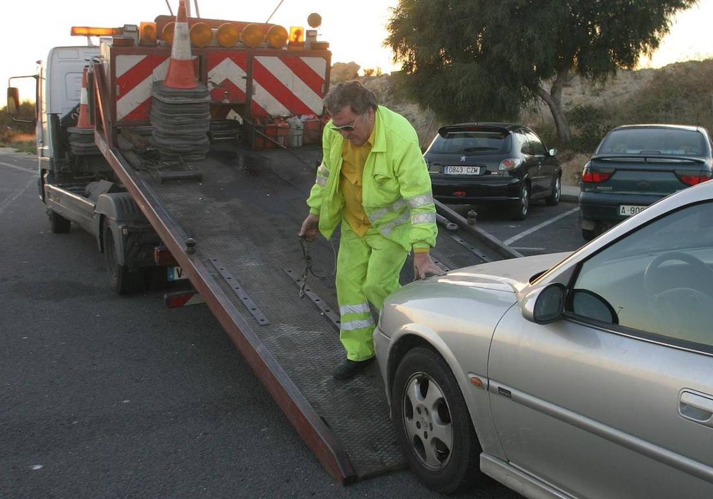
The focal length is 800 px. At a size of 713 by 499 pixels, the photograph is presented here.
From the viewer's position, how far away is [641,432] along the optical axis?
271 centimetres

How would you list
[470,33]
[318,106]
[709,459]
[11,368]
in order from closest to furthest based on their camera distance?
1. [709,459]
2. [11,368]
3. [318,106]
4. [470,33]

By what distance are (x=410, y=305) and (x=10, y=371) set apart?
11.3 ft

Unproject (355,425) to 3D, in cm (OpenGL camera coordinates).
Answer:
(-1, -97, -440)

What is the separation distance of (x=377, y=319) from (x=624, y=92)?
26.2 meters

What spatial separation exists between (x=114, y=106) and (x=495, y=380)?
5421 millimetres

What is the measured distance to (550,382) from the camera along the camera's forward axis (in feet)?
10.1

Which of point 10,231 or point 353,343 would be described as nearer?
point 353,343

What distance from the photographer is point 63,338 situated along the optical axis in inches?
267

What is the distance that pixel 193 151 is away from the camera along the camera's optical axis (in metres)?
7.53

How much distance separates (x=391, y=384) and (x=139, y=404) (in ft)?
6.32

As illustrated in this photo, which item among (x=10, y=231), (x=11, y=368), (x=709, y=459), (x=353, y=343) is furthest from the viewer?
(x=10, y=231)

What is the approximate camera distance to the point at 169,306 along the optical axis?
6633 millimetres

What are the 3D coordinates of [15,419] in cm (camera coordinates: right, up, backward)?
(-214, -107, -503)

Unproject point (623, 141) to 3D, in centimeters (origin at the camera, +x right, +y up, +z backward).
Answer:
(363, 147, -1088)

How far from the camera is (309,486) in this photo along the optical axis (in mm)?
4078

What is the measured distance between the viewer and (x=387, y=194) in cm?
460

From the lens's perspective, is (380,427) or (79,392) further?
(79,392)

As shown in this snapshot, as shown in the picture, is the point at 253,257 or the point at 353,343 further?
the point at 253,257

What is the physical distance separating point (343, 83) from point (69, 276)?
225 inches

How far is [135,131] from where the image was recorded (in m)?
7.86

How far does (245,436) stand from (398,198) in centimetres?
167

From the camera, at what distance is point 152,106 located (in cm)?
764
